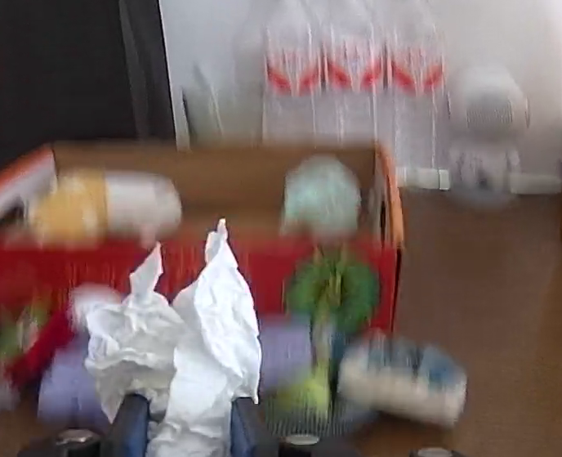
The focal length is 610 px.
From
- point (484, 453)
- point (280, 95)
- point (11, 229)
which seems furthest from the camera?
point (280, 95)

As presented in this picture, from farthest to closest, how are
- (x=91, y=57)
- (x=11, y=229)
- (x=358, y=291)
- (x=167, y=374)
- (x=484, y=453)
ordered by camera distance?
(x=91, y=57) → (x=11, y=229) → (x=358, y=291) → (x=484, y=453) → (x=167, y=374)

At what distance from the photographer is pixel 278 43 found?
59.2cm

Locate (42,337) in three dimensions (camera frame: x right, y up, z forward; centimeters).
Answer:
(-13.5, -6.2, 32.5)

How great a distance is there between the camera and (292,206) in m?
0.503

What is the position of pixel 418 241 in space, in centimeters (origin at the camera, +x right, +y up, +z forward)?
(11.9, -1.0, 51.6)

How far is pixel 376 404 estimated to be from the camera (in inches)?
11.49

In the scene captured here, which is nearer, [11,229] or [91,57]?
[11,229]

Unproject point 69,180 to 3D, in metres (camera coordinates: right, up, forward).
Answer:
(-0.186, 0.044, 0.516)

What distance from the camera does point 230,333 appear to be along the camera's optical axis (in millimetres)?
133

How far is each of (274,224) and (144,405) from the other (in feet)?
1.415

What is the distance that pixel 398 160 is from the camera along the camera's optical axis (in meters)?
0.626

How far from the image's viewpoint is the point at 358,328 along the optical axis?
0.363 meters

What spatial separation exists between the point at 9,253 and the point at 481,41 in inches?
19.85

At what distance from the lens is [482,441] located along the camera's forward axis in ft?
0.946

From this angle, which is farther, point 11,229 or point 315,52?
point 315,52

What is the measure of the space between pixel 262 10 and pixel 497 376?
45.3cm

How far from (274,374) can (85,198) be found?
0.954ft

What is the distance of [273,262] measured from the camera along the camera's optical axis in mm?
351

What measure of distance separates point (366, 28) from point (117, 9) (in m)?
0.242

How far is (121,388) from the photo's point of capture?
13.0 cm

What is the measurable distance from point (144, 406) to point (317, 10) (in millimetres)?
543

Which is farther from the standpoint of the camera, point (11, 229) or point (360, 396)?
point (11, 229)
